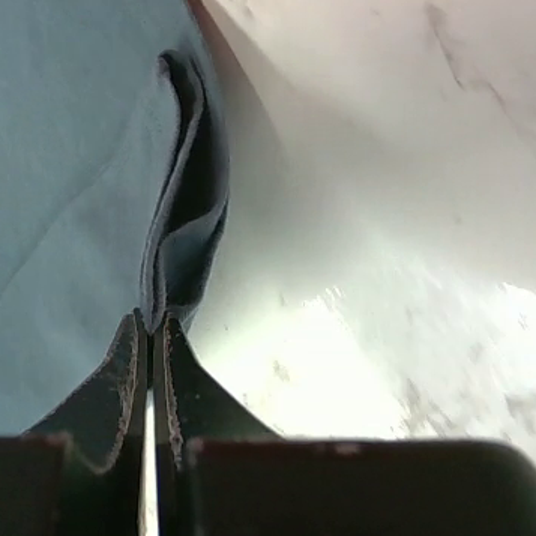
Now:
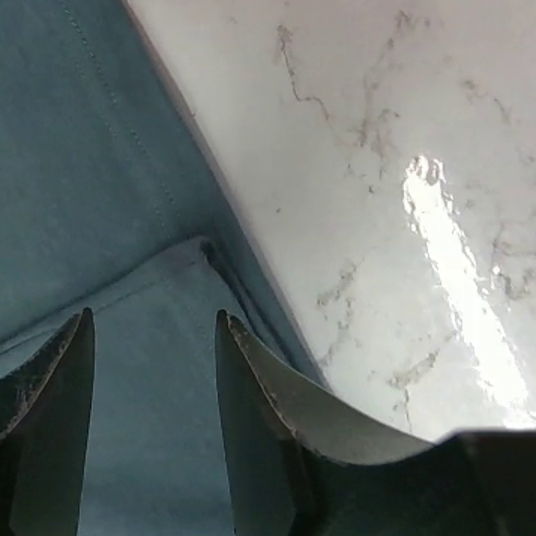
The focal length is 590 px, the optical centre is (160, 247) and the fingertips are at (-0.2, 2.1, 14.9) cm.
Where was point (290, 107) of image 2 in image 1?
[454, 99]
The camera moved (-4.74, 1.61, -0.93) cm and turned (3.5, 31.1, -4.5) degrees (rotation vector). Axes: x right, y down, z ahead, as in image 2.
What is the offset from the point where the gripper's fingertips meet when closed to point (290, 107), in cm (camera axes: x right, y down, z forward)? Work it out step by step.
In image 1: (454, 99)
Lens distortion: small
With the camera's turn undone = (454, 99) rotated by (-3.5, -31.1, 4.5) degrees = (119, 160)
Disparity in x = 119 − 290 = -171 px
Pixels from centre = 119 − 160 = -41 px
Depth = (focal length × move right − pixels from centre × move ahead) ÷ disparity = (590 × (-4.74) − (-41) × (-0.93)) ÷ (-171) = (-2796.6 − 38.13) ÷ (-171) = -2834.73 ÷ (-171) = 16.6 cm
Right of the camera = (x − centre x) × depth ÷ focal length = (290 − 160) × 16.6 ÷ 590 = 3.7 cm
Down from the camera = (y − centre y) × depth ÷ focal length = (107 − 247) × 16.6 ÷ 590 = -3.9 cm
Offset = (right, down, depth) − fingertips = (3.7, -3.9, 16.6) − (-0.2, 2.1, 14.9) = (3.9, -6.0, 1.7) cm
Between the fingers? no
